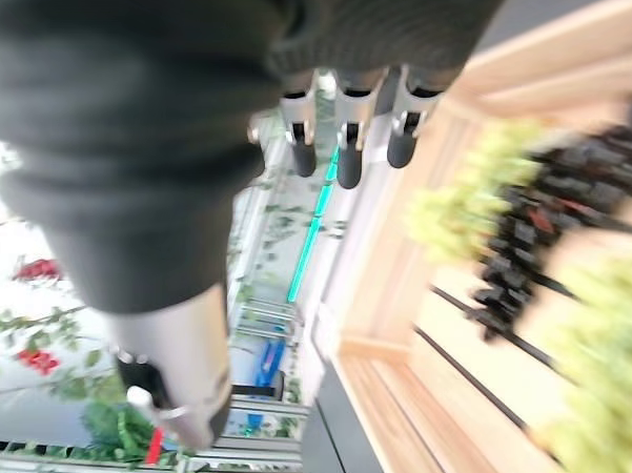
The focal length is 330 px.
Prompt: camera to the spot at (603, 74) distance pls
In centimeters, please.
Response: 23.9cm

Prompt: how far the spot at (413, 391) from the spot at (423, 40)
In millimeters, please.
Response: 353mm

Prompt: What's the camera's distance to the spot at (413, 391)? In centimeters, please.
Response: 35.0cm

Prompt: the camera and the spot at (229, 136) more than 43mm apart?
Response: Yes

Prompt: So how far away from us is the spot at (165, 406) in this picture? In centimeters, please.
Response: 8.6cm

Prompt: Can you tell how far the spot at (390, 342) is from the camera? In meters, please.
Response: 0.402m

